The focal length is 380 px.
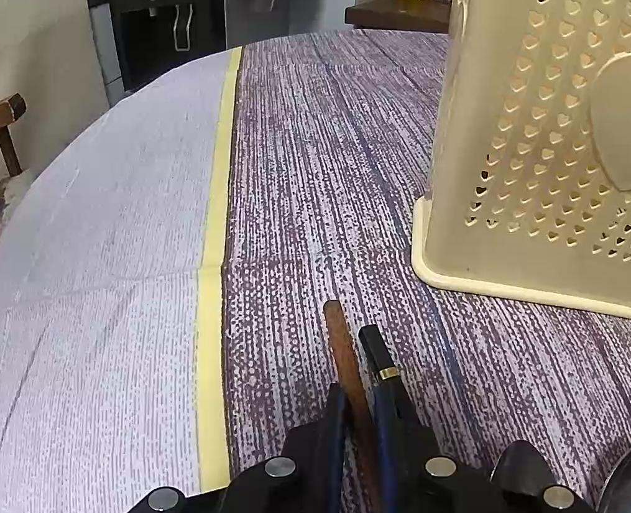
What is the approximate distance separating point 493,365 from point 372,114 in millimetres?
208

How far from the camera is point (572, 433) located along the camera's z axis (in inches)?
4.28

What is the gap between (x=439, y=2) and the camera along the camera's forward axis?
0.796 metres

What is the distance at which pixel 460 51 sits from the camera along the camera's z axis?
98 millimetres

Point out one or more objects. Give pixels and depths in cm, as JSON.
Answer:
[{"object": "purple-clothed desk", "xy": [334, 147], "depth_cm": 23.9}, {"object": "brown chopstick", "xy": [343, 352], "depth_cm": 13.8}, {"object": "cream holder", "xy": [601, 129], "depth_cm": 8.9}]

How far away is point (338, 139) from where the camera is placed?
0.809 ft

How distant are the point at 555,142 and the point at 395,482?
0.108 m

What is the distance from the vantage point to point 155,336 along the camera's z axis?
0.146 m

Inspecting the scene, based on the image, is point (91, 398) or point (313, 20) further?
point (313, 20)

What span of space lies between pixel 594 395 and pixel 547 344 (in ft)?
0.103

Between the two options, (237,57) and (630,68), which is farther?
(237,57)

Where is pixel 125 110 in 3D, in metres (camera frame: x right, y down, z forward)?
(-0.177, -0.137, 0.303)

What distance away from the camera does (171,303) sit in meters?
0.157

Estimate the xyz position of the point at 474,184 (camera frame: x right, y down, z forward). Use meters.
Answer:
(0.054, -0.026, 0.122)

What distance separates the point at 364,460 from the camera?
0.359 feet

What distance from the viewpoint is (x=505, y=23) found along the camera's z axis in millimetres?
78

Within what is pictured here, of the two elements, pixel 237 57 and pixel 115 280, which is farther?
pixel 237 57

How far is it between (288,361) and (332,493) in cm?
7.1
